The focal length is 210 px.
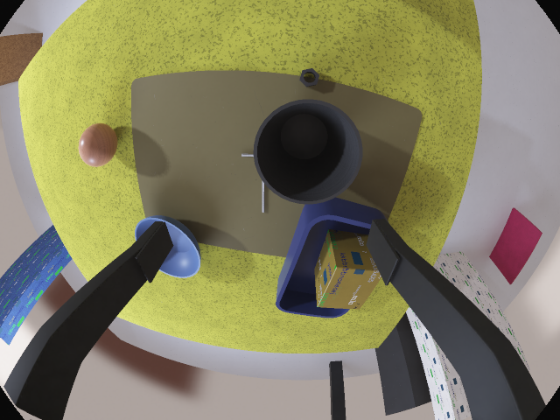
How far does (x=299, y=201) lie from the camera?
17.6cm

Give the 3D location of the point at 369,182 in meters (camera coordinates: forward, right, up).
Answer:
(0.253, 0.118, 0.036)

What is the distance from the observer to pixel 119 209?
0.309 metres

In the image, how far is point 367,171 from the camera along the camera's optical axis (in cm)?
24.6

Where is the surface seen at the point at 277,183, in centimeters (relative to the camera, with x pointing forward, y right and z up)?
(18.1, -0.2, 2.4)

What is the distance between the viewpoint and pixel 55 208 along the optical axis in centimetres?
33.4

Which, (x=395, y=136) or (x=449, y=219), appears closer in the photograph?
(x=395, y=136)

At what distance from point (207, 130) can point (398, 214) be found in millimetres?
292

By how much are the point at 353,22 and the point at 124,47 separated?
30.9 centimetres

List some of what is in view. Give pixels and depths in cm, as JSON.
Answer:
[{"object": "bowl", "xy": [181, 250], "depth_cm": 33.4}, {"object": "box", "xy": [345, 271], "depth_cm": 22.6}, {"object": "hex key", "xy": [263, 185], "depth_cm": 26.3}, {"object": "ball", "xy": [98, 144], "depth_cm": 19.2}, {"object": "cup", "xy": [308, 151], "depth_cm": 23.6}, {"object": "nut", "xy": [313, 73], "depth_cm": 18.4}]

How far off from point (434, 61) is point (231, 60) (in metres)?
0.255

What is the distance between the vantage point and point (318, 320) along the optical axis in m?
0.428

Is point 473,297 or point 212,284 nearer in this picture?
point 212,284

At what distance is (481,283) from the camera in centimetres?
93.2

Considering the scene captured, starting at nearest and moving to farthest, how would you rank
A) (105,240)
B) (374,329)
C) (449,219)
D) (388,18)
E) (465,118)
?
1. (388,18)
2. (465,118)
3. (449,219)
4. (105,240)
5. (374,329)

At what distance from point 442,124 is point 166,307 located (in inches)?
28.01

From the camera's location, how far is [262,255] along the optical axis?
33.0 centimetres

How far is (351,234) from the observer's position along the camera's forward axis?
284 mm
